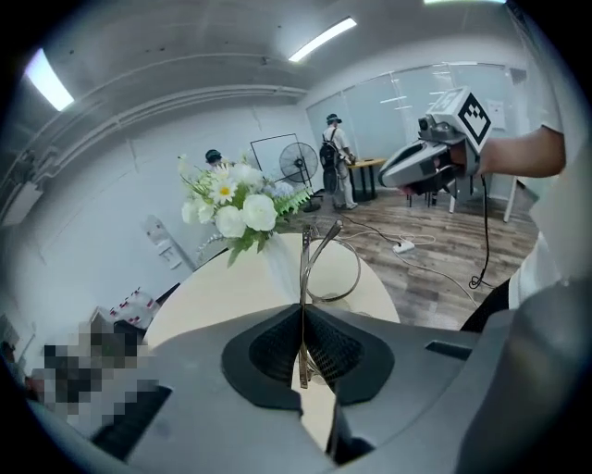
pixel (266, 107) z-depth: 236.9 cm
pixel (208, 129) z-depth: 182.7 cm
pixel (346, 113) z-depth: 229.6 cm
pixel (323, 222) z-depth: 229.7 cm
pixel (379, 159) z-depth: 214.8 cm
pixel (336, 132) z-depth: 185.7 cm
